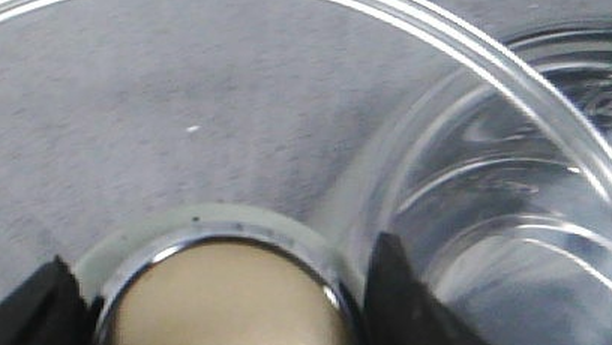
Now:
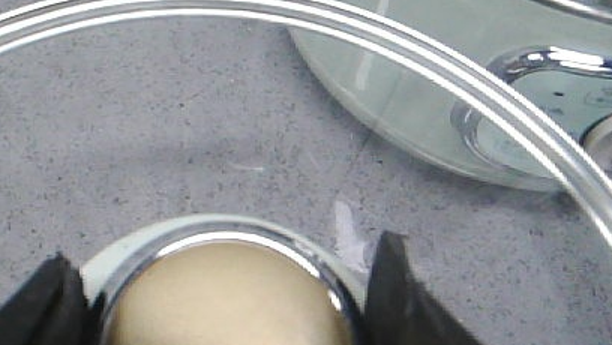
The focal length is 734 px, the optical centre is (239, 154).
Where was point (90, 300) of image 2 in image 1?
on the gripper
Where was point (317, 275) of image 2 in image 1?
moved
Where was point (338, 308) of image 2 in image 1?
moved
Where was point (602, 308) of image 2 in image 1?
out of view
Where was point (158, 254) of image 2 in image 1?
moved
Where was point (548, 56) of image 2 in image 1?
out of view
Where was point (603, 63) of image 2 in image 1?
out of view
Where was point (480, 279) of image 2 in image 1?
out of view
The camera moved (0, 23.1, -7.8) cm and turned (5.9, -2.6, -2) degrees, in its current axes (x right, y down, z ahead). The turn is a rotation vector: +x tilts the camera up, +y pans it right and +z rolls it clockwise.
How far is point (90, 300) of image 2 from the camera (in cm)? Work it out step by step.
Same point in image 1: it moves with the camera, so can't triangulate
Depth by eye ≈ 11.6 cm
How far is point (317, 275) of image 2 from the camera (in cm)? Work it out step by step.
Same point in image 1: it moved, so can't triangulate
Depth by eye ≈ 11.5 cm
